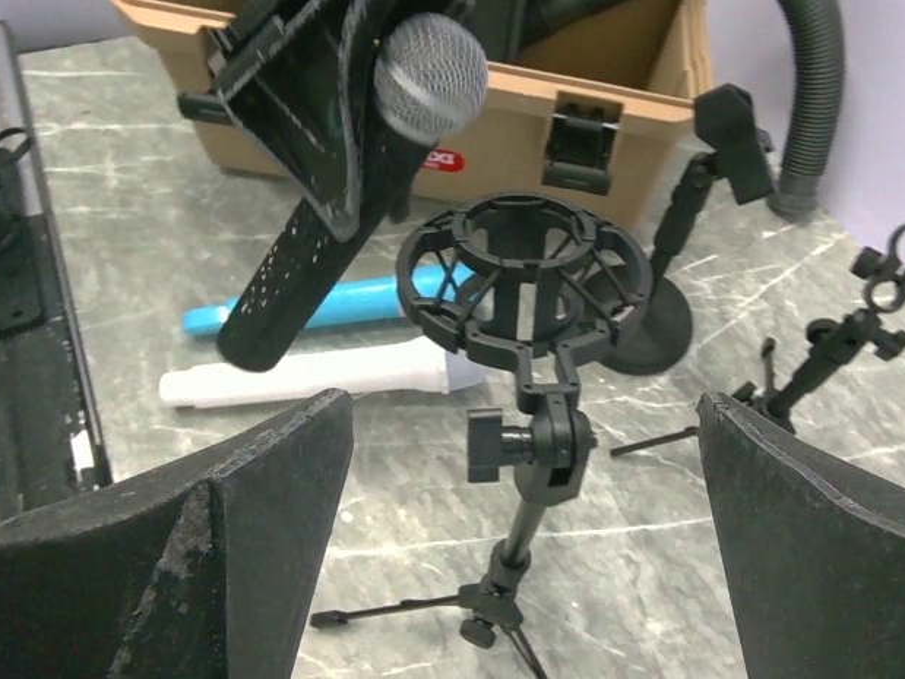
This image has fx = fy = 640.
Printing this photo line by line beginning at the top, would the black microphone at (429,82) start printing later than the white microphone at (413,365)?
no
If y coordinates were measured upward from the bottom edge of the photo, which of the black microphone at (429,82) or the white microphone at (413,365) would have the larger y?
the black microphone
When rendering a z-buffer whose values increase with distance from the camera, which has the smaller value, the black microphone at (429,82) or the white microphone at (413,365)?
the black microphone
